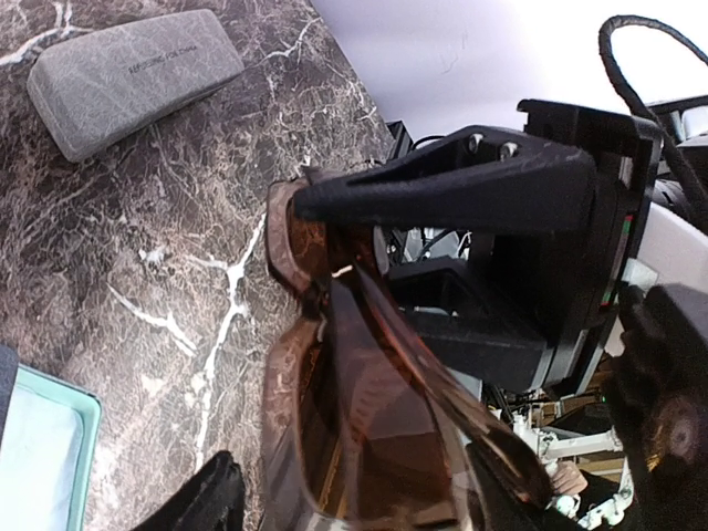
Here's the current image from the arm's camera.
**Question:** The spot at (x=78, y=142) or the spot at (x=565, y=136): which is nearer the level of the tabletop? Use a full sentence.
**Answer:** Of the spot at (x=78, y=142) and the spot at (x=565, y=136), the spot at (x=78, y=142) is lower.

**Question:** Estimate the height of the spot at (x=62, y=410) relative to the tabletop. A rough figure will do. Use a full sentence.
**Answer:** Measured up from the tabletop, the spot at (x=62, y=410) is at 0 millimeters.

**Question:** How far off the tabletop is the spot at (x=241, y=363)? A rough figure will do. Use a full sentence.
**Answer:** The spot at (x=241, y=363) is 0 millimeters above the tabletop.

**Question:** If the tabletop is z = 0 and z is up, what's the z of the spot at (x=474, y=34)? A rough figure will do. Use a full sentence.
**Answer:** The spot at (x=474, y=34) is 187 millimeters above the tabletop.

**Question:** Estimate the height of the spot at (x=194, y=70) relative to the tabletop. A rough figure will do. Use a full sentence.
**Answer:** The spot at (x=194, y=70) is 35 millimeters above the tabletop.

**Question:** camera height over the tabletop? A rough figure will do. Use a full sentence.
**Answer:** The lens's height over the tabletop is 211 millimeters.

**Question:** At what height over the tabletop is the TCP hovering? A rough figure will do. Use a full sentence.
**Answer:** The tool tip's height over the tabletop is 154 millimeters.

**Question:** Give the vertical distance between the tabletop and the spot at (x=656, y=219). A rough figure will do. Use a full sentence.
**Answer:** Relative to the tabletop, the height of the spot at (x=656, y=219) is 247 millimeters.

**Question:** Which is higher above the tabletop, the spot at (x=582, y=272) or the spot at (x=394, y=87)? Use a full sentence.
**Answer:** The one that's higher is the spot at (x=582, y=272).

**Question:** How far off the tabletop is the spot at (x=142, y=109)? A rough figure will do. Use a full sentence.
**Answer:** The spot at (x=142, y=109) is 35 millimeters above the tabletop.

